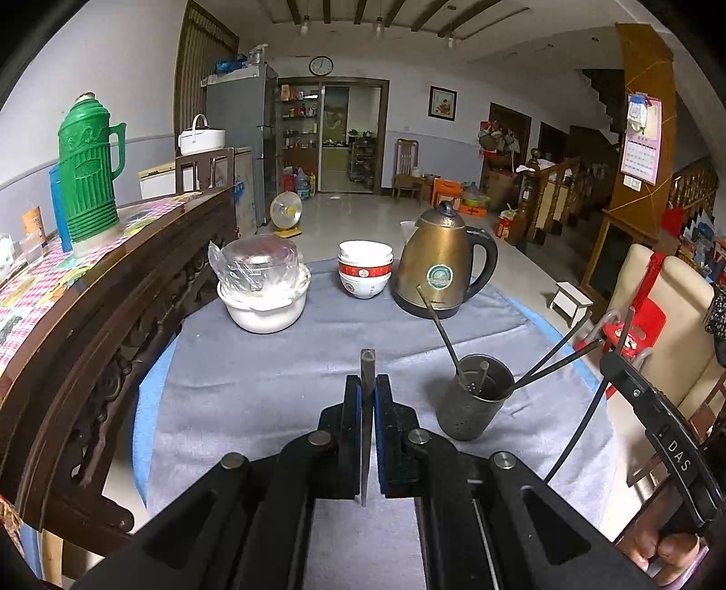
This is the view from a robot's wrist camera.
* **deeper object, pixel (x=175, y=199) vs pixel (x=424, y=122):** pixel (x=424, y=122)
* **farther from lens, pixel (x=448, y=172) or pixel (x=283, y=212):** pixel (x=448, y=172)
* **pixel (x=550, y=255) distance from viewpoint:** 8 feet
